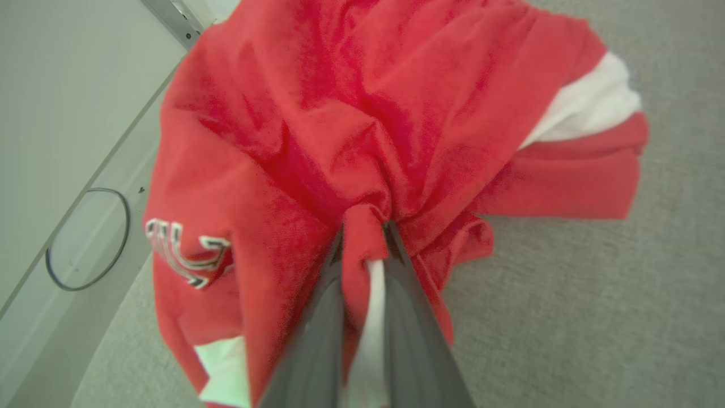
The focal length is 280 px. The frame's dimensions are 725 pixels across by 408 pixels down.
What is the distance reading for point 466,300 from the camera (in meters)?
0.10

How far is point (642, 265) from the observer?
3.77 inches

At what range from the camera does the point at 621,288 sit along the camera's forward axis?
0.311 ft

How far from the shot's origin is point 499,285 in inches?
4.08

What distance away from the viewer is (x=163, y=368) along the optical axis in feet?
0.41

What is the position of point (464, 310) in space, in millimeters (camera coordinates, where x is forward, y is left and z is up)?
(103, -39, -35)

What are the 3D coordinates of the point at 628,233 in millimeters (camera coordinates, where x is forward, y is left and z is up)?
(100, -101, -6)

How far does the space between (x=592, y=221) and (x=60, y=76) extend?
78.9 cm

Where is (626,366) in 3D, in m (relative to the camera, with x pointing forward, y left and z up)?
(0.087, -0.089, -0.050)

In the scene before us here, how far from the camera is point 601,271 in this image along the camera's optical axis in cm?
9.8

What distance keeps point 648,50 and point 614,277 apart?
0.12 metres

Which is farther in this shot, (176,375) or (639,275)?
(176,375)

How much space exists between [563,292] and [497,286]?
0.90 inches

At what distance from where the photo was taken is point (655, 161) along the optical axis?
0.11 meters

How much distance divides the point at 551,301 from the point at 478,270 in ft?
0.09

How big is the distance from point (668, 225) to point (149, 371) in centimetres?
22.8

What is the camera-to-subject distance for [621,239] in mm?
100

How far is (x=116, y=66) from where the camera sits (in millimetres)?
545

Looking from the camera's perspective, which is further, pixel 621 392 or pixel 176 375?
pixel 176 375

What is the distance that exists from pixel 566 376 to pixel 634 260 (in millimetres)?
50
